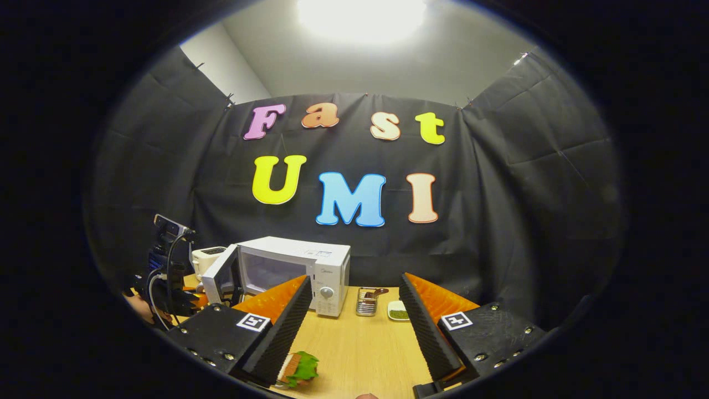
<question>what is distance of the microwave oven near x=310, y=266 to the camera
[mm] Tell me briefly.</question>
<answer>The depth of the microwave oven near x=310, y=266 is 505 millimetres.</answer>
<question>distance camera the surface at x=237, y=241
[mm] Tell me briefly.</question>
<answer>The range from the camera to the surface at x=237, y=241 is 855 millimetres.</answer>
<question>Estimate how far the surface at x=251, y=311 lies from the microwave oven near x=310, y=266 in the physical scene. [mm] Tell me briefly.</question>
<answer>The microwave oven near x=310, y=266 and the surface at x=251, y=311 sit about 458 millimetres from each other.</answer>
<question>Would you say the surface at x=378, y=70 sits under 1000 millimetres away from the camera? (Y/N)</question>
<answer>N</answer>
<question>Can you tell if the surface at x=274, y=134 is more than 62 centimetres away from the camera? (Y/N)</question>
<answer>Y</answer>
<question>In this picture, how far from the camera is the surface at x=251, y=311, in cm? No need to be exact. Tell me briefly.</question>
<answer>The surface at x=251, y=311 lies at roughly 8 centimetres from the camera.</answer>
